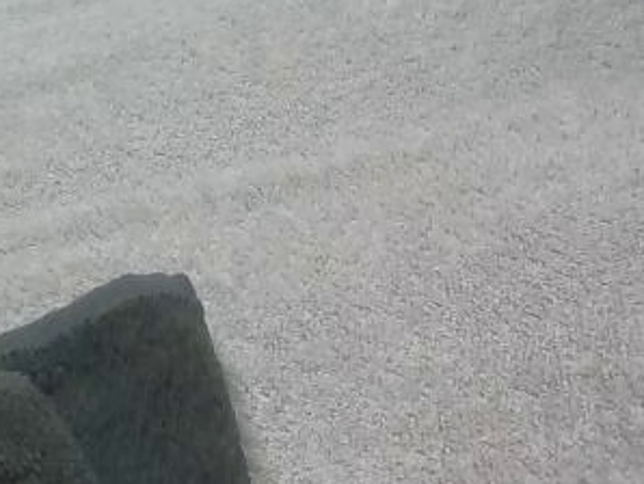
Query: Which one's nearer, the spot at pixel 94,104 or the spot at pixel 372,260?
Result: spot at pixel 372,260
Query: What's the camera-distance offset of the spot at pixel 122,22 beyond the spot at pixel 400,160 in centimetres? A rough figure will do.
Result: 7
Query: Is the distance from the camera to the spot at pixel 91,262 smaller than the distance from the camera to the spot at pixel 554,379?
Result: No.
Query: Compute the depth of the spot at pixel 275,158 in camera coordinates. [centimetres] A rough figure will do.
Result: 40
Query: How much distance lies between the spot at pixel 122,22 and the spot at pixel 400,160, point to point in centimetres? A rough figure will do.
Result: 13
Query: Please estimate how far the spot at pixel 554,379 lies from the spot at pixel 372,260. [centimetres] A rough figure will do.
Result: 6
